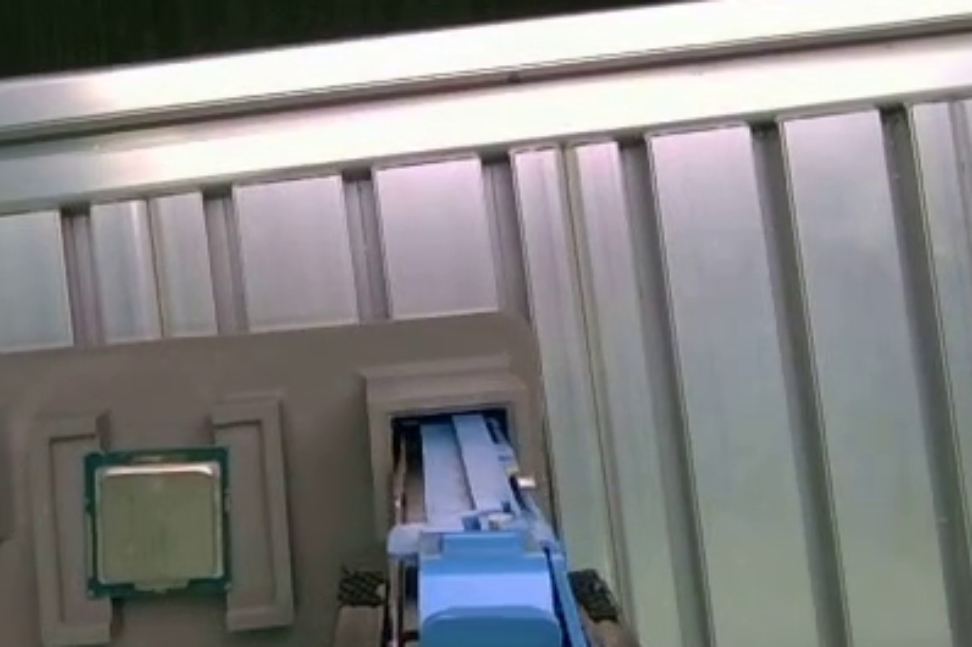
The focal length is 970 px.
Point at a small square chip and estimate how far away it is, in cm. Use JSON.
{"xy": [157, 499], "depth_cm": 24.8}
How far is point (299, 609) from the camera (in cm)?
26.1
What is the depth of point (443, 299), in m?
0.273
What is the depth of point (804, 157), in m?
0.283
